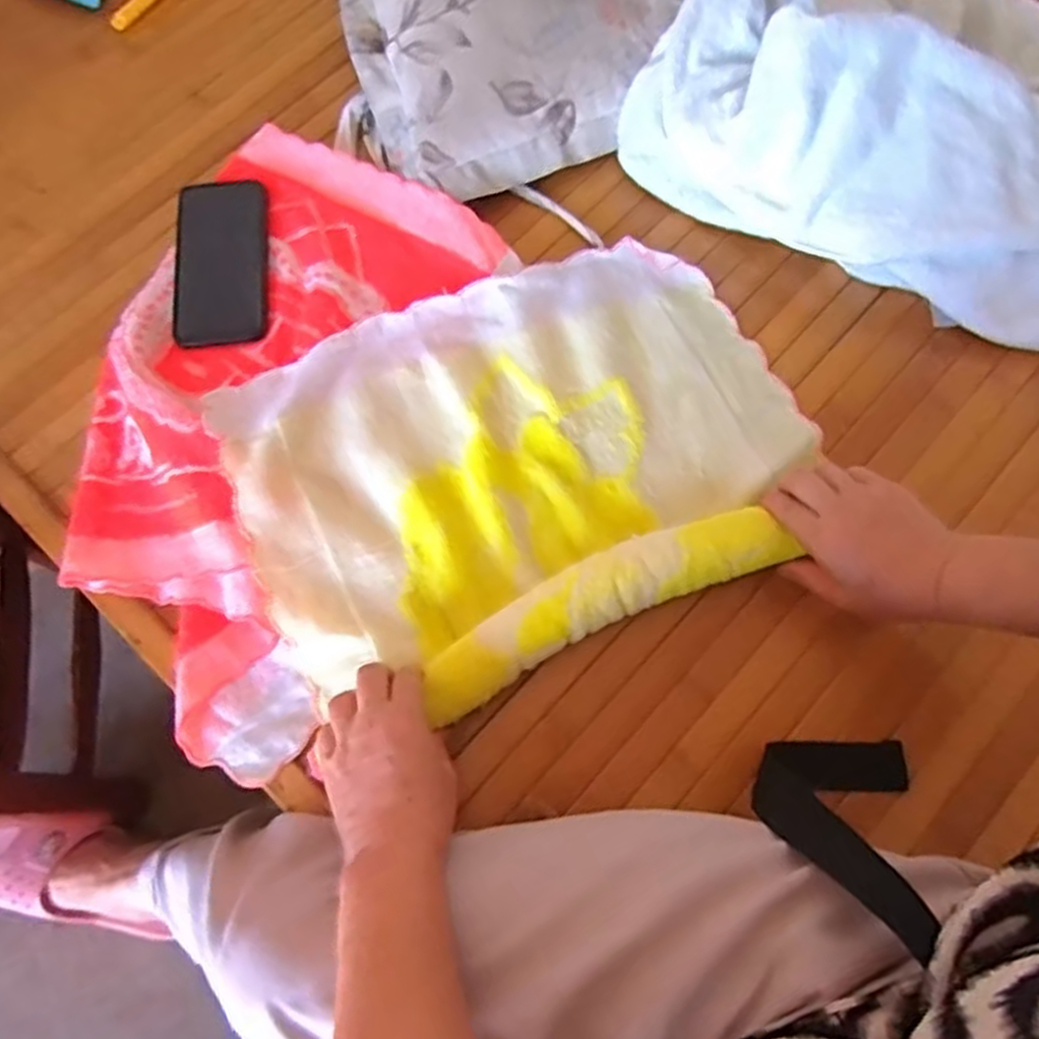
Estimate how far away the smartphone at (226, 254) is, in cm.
64.6
